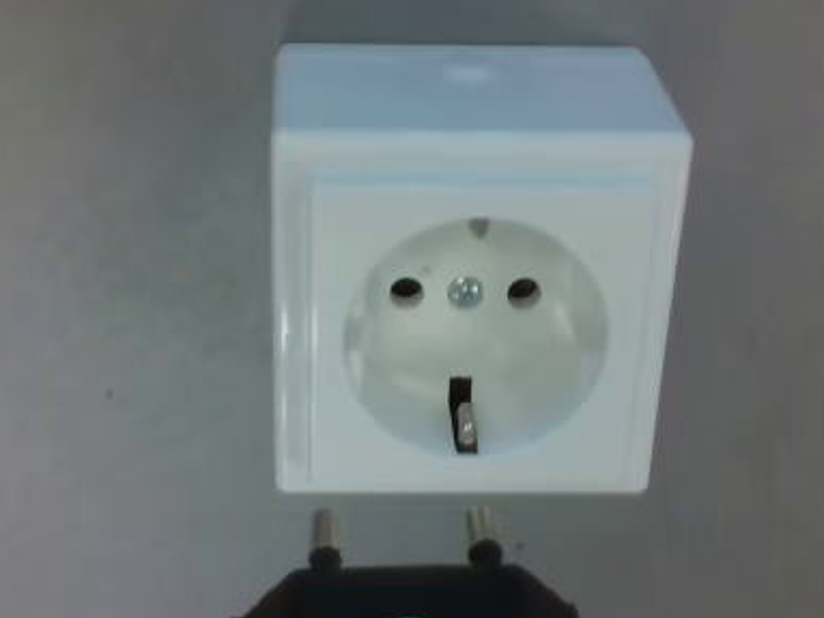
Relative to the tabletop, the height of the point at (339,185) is 52mm.
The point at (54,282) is 0mm above the tabletop.
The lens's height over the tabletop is 225mm.
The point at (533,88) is 28mm above the tabletop.
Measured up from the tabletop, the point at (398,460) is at 52mm.
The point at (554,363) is 42mm above the tabletop.
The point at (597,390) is 52mm above the tabletop.
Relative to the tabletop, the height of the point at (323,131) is 48mm.
